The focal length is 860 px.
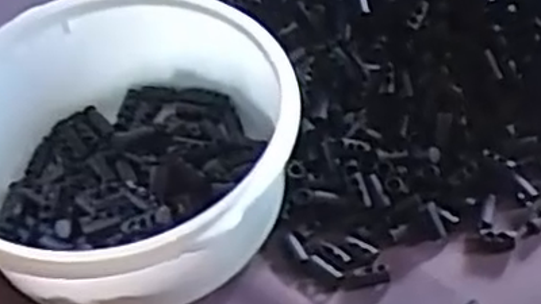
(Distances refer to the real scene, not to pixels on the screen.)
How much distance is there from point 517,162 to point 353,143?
8.7 centimetres

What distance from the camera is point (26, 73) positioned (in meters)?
0.46

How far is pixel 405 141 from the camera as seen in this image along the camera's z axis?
1.476 feet

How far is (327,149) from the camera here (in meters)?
0.45

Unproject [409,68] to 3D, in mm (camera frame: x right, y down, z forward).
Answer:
(75, -45, 458)

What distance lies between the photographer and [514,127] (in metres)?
0.45

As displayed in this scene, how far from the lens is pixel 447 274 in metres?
0.42

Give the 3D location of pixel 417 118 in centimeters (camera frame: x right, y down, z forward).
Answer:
(7.9, -1.8, 45.3)

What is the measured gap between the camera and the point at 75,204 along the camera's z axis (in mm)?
437

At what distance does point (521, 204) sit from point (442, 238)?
0.05 meters

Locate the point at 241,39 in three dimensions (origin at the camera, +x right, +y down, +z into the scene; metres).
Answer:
(-0.015, -0.058, 0.449)

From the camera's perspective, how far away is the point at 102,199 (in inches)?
16.93

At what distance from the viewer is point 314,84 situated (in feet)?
1.53

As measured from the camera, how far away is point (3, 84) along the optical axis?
1.492 ft

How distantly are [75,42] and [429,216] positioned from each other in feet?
0.68
